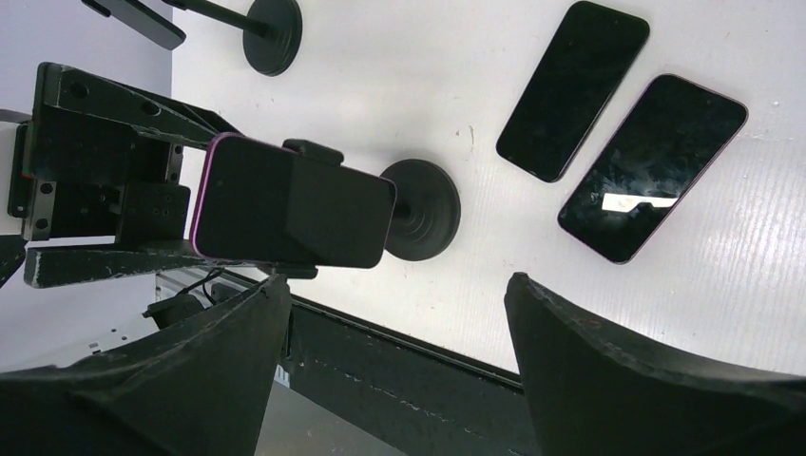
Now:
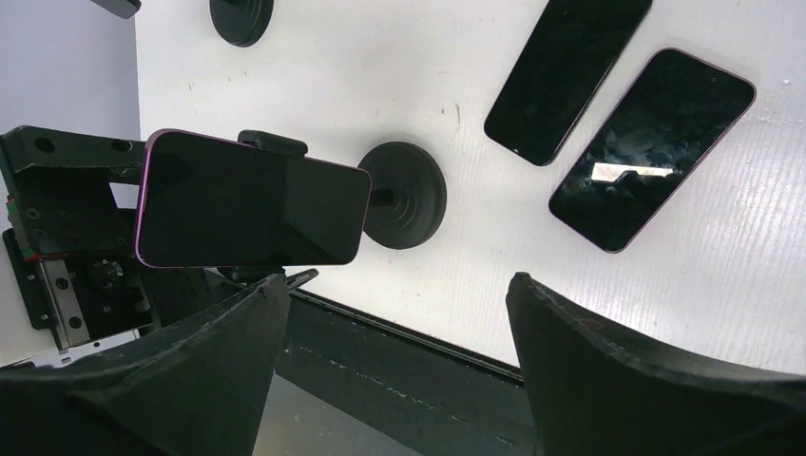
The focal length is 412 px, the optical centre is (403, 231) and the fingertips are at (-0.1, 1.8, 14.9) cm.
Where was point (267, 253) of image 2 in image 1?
[301, 252]
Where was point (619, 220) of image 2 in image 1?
[625, 233]
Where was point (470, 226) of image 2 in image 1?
[482, 240]
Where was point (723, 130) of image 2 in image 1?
[720, 147]
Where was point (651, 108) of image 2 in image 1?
[652, 128]
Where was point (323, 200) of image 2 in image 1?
[349, 205]
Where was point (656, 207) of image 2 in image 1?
[659, 220]
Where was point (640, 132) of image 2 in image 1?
[642, 150]
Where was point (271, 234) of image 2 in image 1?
[306, 234]
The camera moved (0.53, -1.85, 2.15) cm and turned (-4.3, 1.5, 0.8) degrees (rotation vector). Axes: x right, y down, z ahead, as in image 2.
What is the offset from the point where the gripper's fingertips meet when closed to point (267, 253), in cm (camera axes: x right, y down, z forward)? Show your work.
Match in image 1: (301, 252)
Lens distortion: small
Without the rotation = (301, 252) rotated by (4.3, -1.5, -0.8) degrees = (290, 223)
Shift in y = 223 − 253 = -30 px
Pixels from centre = 223 − 231 = -8 px
Depth = (focal length × move down − pixels from centre × move ahead) / shift = (412 × (-1.85) − (-8) × 2.15) / (-30) = (-762.2 − (-17.2)) / (-30) = -745 / (-30) = 24.8 cm
Right of the camera = (x − centre x) × depth / focal length = (267 − 403) × 24.8 / 412 = -8.2 cm
Down from the camera = (y − centre y) × depth / focal length = (253 − 231) × 24.8 / 412 = 1.3 cm
Offset = (right, down, depth) − fingertips = (-8.2, 1.3, 24.8) − (-0.1, 1.8, 14.9) = (-8.1, -0.5, 9.9) cm
Between the fingers? no
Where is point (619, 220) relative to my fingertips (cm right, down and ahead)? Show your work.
Match in image 1: (625, 233)
Lens distortion: small
Without the rotation = (625, 233) rotated by (4.3, -1.5, -0.8) degrees = (612, 199)
Shift in y = 199 − 220 = -21 px
Pixels from centre = 199 − 231 = -32 px
Depth = (focal length × move down − pixels from centre × move ahead) / shift = (412 × (-1.85) − (-32) × 2.15) / (-21) = (-762.2 − (-68.8)) / (-21) = -693.4 / (-21) = 33.0 cm
Right of the camera ≈ 17.5 cm
Down from the camera ≈ -0.9 cm
Offset = (right, down, depth) − fingertips = (17.5, -0.9, 33.0) − (-0.1, 1.8, 14.9) = (17.6, -2.7, 18.1) cm
Between the fingers? no
